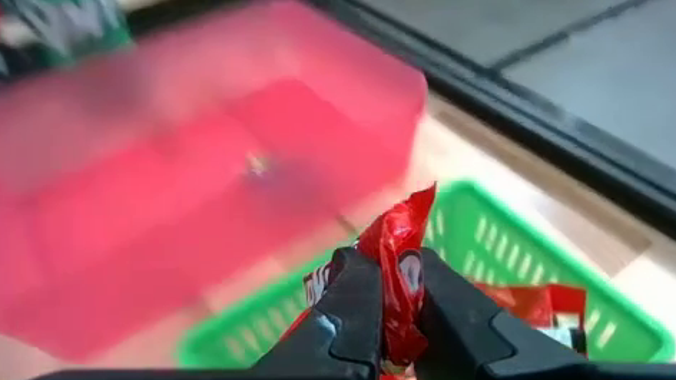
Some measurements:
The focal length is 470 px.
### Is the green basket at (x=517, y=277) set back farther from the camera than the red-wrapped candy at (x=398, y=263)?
yes

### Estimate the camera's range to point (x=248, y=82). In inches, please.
15.9 in

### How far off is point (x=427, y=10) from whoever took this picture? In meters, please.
2.355 m

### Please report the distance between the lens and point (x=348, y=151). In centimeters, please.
26.0 cm

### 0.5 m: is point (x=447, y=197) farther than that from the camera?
no

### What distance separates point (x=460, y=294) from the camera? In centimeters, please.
7.9 cm

